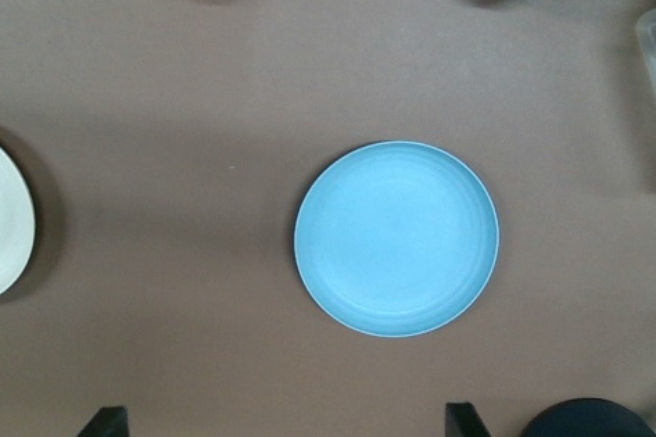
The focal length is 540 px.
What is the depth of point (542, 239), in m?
0.550
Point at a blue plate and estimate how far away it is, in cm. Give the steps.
Pixel: (397, 235)
Edges: (296, 239), (498, 239)
Size in pixels = 498 − 296 = 202 px
Physical size ≈ 20.3 cm
Distance = focal length × physical size / size in pixels = 540 × 20.3 / 202 = 54.3 cm
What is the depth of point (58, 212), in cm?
54.9
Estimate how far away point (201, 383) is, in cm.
59.0
